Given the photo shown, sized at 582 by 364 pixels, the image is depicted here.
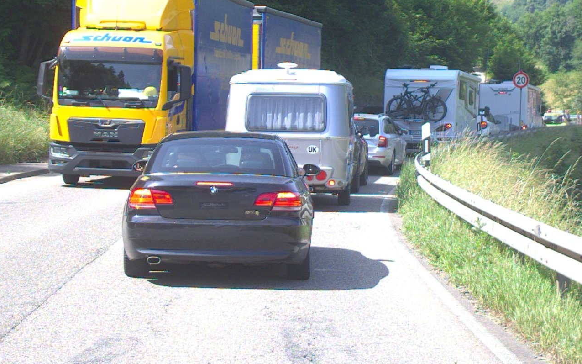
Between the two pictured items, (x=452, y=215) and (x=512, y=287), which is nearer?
(x=512, y=287)

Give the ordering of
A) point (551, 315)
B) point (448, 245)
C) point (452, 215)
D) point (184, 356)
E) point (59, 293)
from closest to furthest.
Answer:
point (184, 356) → point (551, 315) → point (59, 293) → point (448, 245) → point (452, 215)

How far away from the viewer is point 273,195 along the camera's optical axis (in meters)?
13.7

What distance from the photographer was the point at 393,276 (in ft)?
49.9

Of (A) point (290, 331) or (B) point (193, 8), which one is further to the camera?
(B) point (193, 8)

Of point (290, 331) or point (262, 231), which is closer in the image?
point (290, 331)

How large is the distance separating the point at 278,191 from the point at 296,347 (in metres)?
3.47

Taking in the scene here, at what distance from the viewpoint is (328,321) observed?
1187 centimetres

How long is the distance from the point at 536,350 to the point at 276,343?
69.2 inches

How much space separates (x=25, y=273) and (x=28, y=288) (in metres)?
1.23

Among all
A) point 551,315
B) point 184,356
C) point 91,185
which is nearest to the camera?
point 184,356

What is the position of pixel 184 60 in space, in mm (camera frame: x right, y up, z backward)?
(-2014, 2282, -29546)

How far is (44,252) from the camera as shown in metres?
16.9

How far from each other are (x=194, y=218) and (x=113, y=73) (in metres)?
17.5

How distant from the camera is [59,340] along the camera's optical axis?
1052 centimetres

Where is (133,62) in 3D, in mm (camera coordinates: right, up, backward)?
(-2973, 2234, -29434)

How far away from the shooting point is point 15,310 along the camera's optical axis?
1203cm

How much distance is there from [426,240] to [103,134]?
39.5 ft

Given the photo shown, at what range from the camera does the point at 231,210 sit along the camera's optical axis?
45.0 ft

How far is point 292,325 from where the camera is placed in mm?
11573

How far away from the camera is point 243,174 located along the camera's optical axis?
45.7 feet

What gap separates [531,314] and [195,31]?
20.6 m

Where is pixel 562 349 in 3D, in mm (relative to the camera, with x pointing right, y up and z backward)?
(1762, -1080, -10243)
